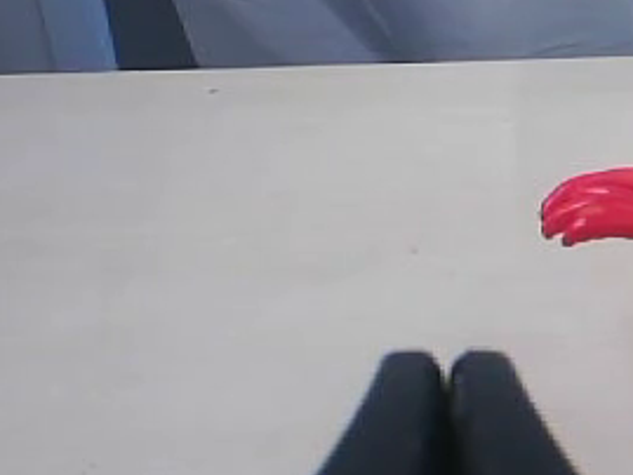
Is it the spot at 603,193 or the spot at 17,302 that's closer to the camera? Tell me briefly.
The spot at 603,193 sits closer.

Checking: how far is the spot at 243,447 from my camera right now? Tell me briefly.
Roughly 43.2 cm.

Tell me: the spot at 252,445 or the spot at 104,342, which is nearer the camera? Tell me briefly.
The spot at 252,445 is the nearer one.

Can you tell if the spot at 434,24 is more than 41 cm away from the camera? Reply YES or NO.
YES

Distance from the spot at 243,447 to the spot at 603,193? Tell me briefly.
Best guess: 16.0 cm.

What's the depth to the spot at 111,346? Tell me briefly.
I'd say 49.4 cm.

